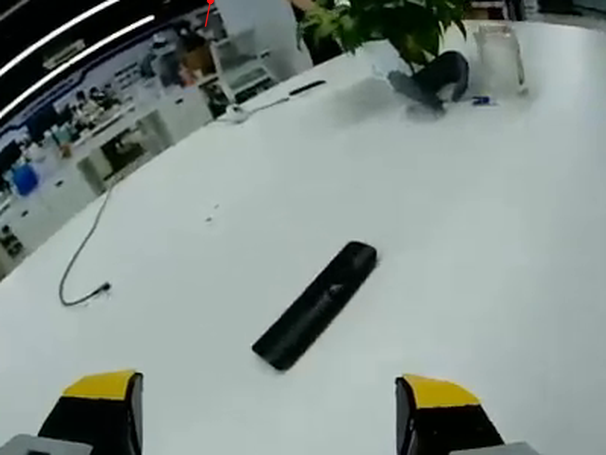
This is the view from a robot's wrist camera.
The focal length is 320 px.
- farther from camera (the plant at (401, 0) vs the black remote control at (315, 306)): plant
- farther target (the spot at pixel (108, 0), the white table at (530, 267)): spot at pixel (108, 0)
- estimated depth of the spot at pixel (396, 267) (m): 0.304
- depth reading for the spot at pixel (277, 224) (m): 0.427
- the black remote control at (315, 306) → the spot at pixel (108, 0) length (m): 5.020
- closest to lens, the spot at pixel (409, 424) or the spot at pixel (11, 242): spot at pixel (409, 424)
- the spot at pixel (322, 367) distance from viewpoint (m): 0.249
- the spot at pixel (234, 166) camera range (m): 0.634
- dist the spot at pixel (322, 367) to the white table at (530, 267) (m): 0.208
